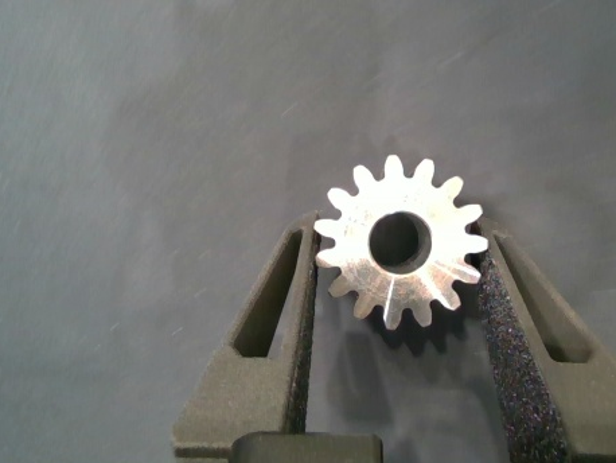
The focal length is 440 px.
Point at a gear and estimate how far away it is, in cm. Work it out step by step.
Location: (413, 214)
Edges: (355, 292), (458, 176)
Apparent size = sqrt((458 - 355)^2 + (292 - 176)^2) = 155 px
Real size: about 3.9 cm
Depth = focal length * real size / apparent size = 440 * 3.9 / 155 = 11.1 cm
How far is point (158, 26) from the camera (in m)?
0.14
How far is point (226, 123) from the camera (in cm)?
14.0
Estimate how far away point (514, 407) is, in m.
0.09
